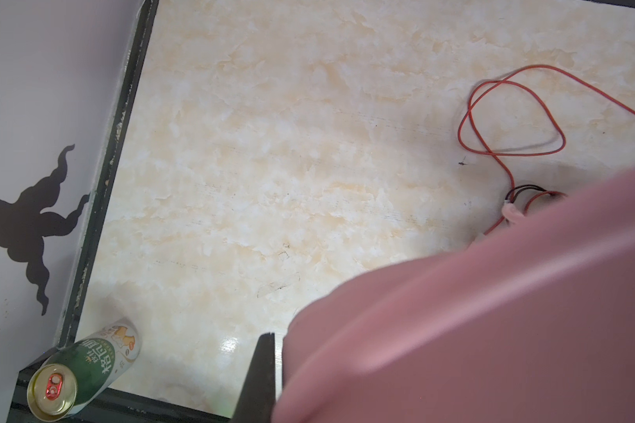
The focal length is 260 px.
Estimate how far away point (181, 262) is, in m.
0.402
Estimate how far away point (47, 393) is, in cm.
27.8
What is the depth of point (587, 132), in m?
0.405
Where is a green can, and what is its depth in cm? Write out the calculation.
Position in the image: (79, 371)
Opposite edges: (64, 348), (101, 391)
Size in pixels = √((101 − 64)² + (391 − 348)²) = 57 px
Actual size ≈ 6.3 cm
Depth = focal length × actual size ÷ size in pixels = 260 × 6.3 ÷ 57 = 28.7 cm
